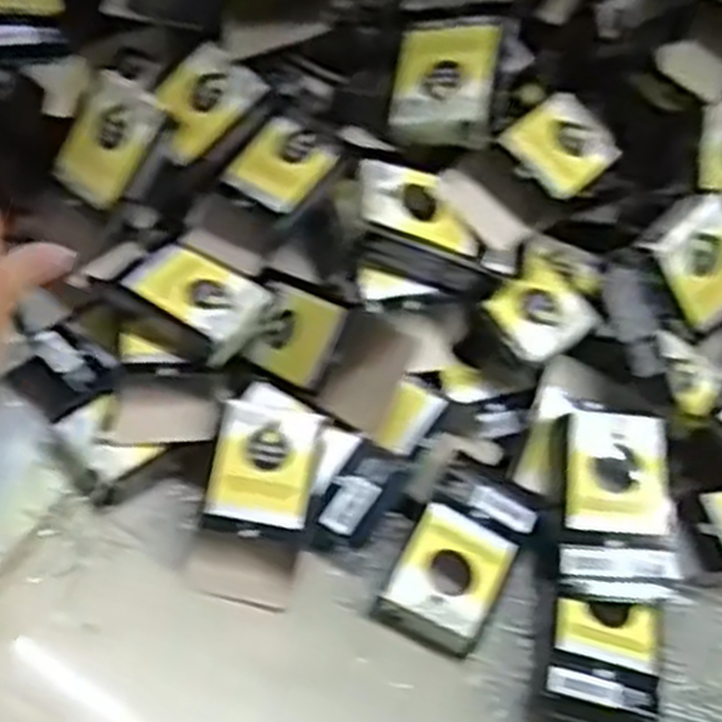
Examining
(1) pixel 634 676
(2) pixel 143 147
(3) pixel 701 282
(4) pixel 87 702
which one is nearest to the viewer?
(4) pixel 87 702

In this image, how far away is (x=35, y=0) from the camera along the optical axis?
20.81 inches

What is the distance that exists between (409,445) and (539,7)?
259 mm

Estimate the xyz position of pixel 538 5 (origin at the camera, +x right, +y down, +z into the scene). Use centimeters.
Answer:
(9.0, -18.9, 60.9)

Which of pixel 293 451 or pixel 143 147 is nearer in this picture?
pixel 293 451

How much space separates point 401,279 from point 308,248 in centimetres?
5.9

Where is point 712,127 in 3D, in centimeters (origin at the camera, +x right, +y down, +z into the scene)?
(18.9, -12.2, 62.1)

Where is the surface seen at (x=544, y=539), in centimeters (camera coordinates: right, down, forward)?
(9.3, 9.5, 51.0)

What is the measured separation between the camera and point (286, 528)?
46.2 centimetres

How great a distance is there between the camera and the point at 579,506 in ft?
1.657

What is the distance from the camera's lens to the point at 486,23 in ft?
1.899

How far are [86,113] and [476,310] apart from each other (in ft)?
0.787

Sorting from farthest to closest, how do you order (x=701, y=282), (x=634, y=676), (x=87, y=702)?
(x=701, y=282), (x=634, y=676), (x=87, y=702)

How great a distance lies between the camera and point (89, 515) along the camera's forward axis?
1.572 ft

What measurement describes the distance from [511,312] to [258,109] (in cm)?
17.7

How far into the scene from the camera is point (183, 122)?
54.4 centimetres

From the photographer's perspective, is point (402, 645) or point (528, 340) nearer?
point (402, 645)

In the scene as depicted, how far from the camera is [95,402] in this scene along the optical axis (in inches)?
19.79

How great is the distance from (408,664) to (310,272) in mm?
226

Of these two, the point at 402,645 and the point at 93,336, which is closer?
the point at 402,645

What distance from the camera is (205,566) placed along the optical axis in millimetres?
464

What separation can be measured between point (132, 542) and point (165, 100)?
25.0cm

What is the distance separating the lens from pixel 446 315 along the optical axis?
551 mm
